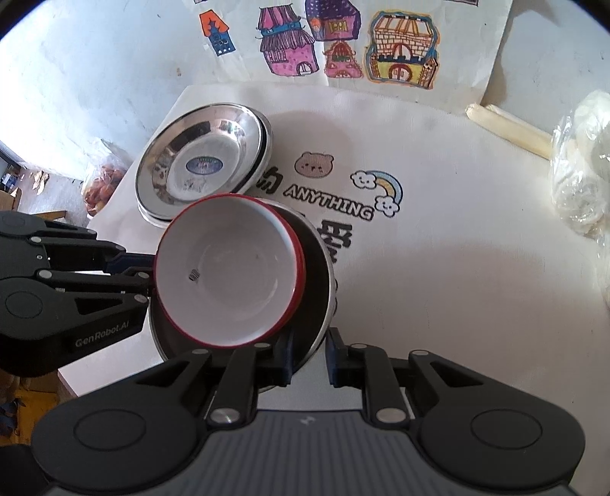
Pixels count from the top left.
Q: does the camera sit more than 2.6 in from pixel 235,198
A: yes
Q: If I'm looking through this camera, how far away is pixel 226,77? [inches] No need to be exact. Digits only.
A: 14
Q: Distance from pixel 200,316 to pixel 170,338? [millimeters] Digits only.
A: 26
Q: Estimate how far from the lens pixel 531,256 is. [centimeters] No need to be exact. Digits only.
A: 20
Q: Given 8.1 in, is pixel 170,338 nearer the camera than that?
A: yes
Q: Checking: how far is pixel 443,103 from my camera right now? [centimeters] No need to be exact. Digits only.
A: 26
